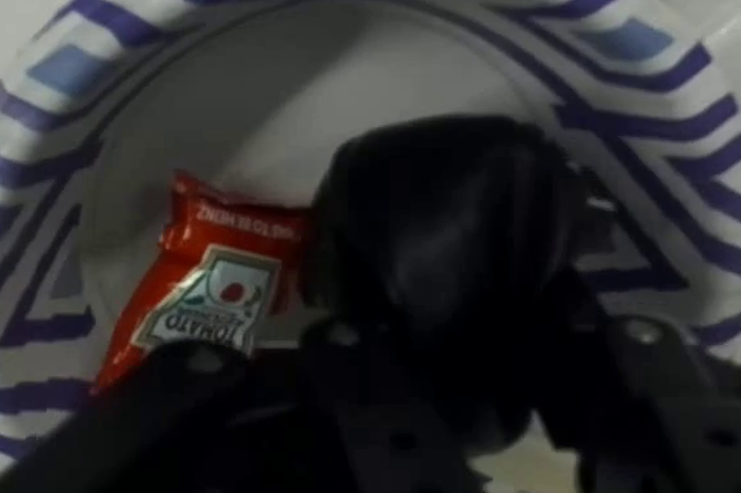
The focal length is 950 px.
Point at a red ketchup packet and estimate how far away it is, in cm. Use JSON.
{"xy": [216, 283], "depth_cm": 18.8}
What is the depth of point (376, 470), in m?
0.09
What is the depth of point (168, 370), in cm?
11.7
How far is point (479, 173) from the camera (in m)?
0.15
